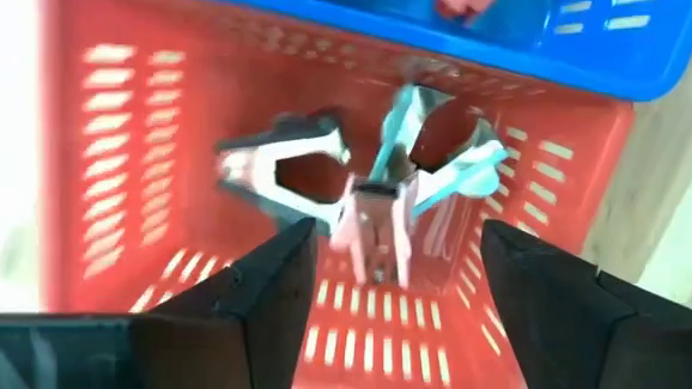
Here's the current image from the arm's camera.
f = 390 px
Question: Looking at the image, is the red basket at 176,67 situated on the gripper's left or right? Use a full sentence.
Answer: From the hand's current position, the red basket is to the left.

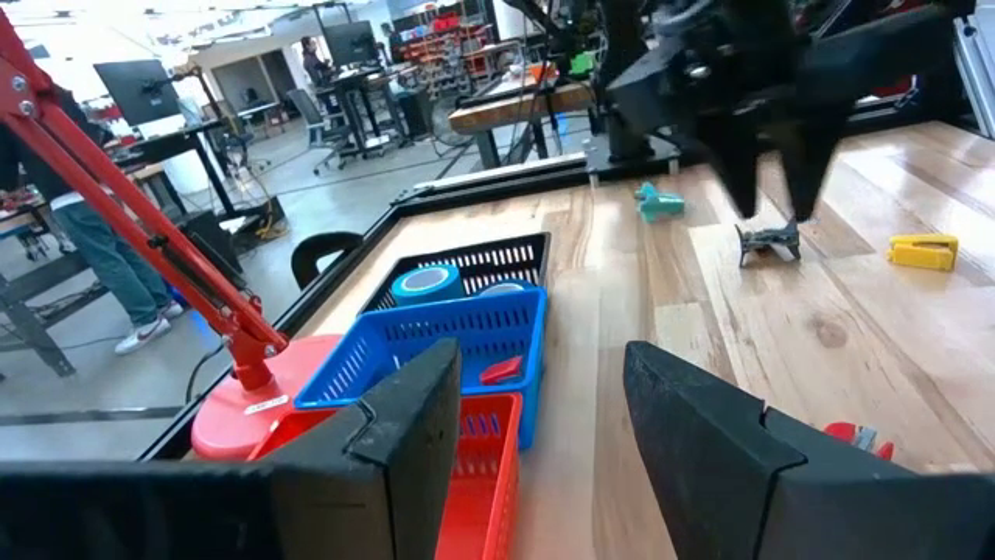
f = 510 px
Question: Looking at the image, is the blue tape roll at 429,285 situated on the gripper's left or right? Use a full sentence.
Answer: From the hand's current position, the blue tape roll at 429,285 is to the left.

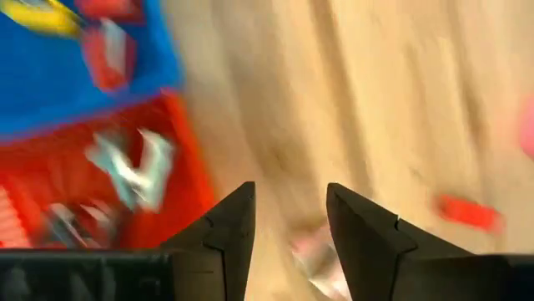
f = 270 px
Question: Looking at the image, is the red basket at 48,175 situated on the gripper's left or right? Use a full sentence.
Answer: From the hand's current position, the red basket is to the left.

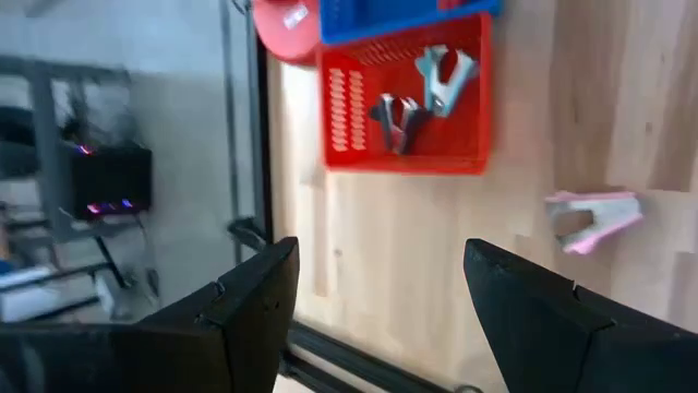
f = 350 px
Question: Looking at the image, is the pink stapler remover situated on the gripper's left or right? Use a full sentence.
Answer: From the hand's current position, the pink stapler remover is to the right.

